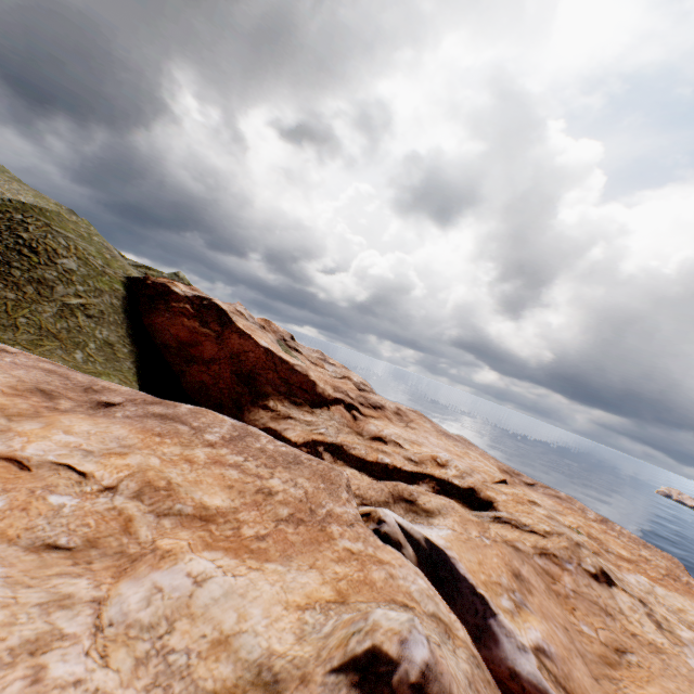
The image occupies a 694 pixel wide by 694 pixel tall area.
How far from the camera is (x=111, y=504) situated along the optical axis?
520 inches

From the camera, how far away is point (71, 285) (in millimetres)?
29703

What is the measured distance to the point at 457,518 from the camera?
66.6 ft

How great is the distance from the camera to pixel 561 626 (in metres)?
17.7

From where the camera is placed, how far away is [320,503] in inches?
666

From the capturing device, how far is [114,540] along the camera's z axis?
11.8m

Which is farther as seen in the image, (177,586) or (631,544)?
(631,544)

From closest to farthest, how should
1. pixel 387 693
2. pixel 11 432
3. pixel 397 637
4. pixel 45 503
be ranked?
1. pixel 387 693
2. pixel 397 637
3. pixel 45 503
4. pixel 11 432

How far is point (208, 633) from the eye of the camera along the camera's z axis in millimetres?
9875

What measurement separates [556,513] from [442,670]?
4222 cm

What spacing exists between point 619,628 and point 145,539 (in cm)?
2662

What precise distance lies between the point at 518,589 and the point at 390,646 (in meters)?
11.7

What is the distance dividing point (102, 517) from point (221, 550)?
4408mm

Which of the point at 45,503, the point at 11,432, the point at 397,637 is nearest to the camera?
the point at 397,637

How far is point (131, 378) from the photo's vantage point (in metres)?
28.5

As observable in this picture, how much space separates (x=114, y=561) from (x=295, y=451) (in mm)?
10419

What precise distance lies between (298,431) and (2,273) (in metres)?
25.9

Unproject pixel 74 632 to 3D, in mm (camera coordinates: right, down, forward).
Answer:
(-6852, 7179, 8719)

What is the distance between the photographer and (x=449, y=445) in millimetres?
44344

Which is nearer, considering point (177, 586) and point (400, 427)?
point (177, 586)

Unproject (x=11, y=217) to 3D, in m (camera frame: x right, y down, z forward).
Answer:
(-29.97, -11.57, 30.98)

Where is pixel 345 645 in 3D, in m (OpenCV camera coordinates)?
(-0.04, 8.06, 9.37)

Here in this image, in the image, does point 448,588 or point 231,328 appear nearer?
point 448,588
